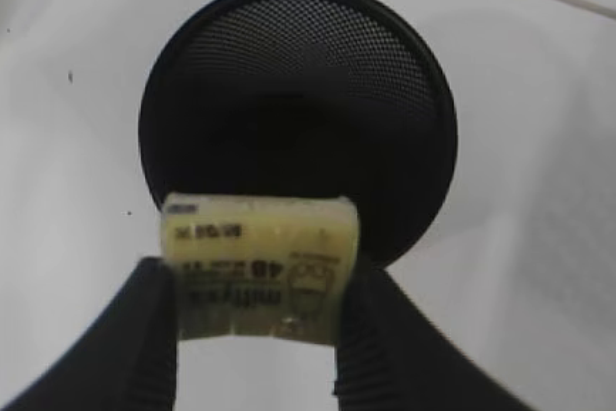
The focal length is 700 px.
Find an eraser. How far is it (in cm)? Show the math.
Location: (258, 265)
Opposite edges: (169, 267), (351, 272)
Span in the image = √((351 - 169)² + (272 - 267)²) = 182 px
Actual span ≈ 2.9 cm
Distance = focal length × actual span / span in the image = 700 × 2.9 / 182 = 11.2 cm
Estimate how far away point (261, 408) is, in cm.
25.8
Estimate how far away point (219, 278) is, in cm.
11.3
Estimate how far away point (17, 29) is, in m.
0.298
